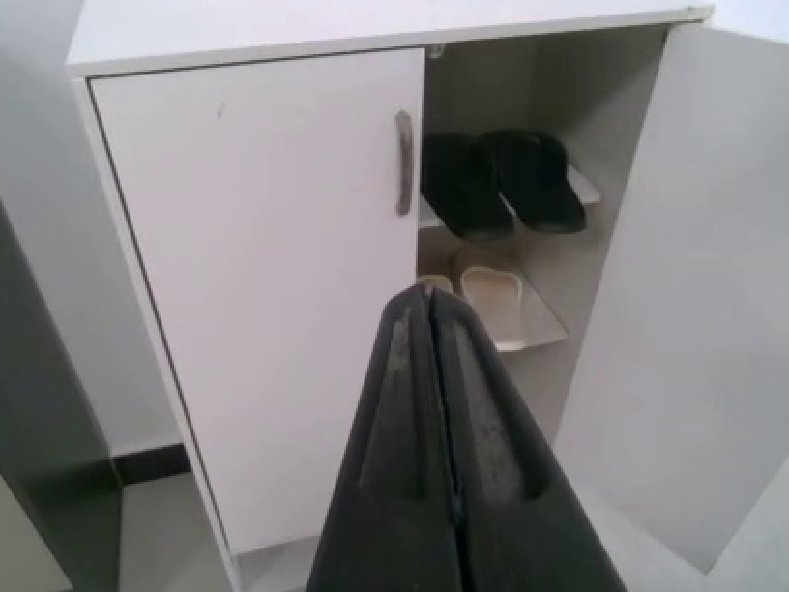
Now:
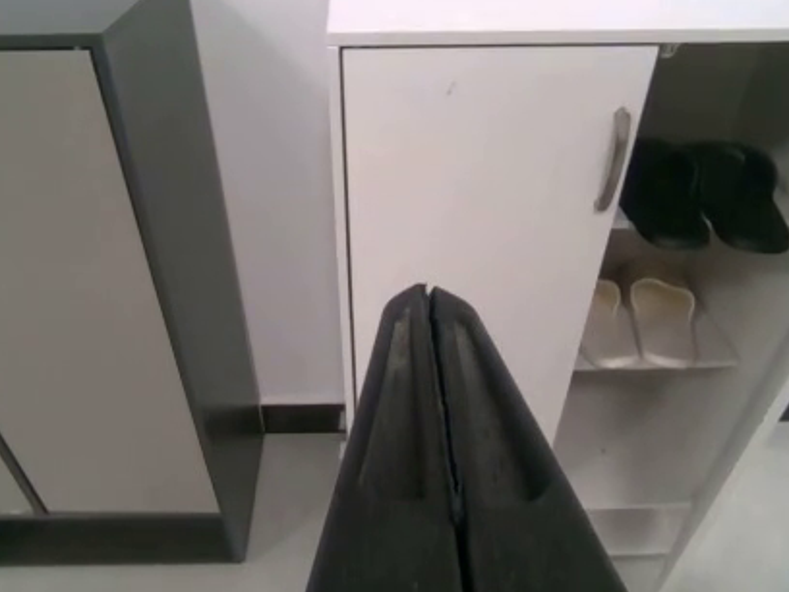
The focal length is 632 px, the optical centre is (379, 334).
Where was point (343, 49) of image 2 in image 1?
[90, 79]
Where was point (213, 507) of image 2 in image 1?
[64, 584]
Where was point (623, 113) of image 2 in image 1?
[404, 115]
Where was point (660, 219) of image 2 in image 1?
[464, 213]
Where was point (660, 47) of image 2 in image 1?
[426, 48]
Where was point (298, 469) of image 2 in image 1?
[165, 517]
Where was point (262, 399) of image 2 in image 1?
[111, 451]
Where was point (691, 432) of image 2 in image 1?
[539, 406]
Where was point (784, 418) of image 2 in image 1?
hidden
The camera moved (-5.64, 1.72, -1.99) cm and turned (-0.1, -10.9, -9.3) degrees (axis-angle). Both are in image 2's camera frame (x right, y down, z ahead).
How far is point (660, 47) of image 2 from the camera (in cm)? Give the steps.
Same point in image 1: (426, 48)
Lens distortion: small
Corrected for the turn = (426, 48) rotated by (0.1, 10.9, 9.3) degrees = (598, 57)
Disparity in x = 598 − 660 = -62 px
Pixels from centre = 598 − 379 = 219 px
Depth = (focal length × move right − pixels from centre × move ahead) ÷ disparity = (632 × (-5.64) − 219 × (-1.99)) ÷ (-62) = (-3564.48 − (-435.81)) ÷ (-62) = -3128.67 ÷ (-62) = 50.5 cm
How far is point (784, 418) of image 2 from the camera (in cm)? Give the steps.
Same point in image 1: hidden, so can't triangulate
Depth by eye ≈ 116.6 cm
